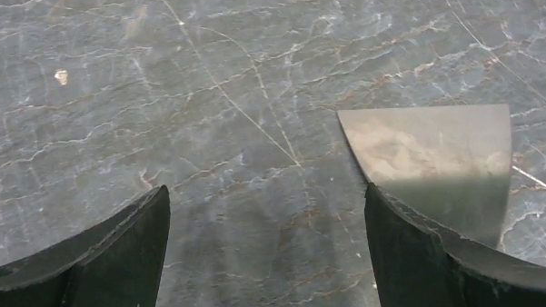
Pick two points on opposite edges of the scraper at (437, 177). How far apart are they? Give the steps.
Physical size ~ 7.0 cm
Endpoints: (368, 180), (509, 175)
Size in the image = sqrt((509 - 368)**2 + (180 - 175)**2) = 141 px
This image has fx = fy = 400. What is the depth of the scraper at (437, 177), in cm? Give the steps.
Depth = focal length * physical size / size in the image = 400 * 7.0 / 141 = 19.9 cm
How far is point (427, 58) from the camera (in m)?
0.215
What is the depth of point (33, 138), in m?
0.198
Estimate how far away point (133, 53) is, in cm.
21.6
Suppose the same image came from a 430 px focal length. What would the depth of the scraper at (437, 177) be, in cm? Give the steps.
Depth = focal length * physical size / size in the image = 430 * 7.0 / 141 = 21.3 cm
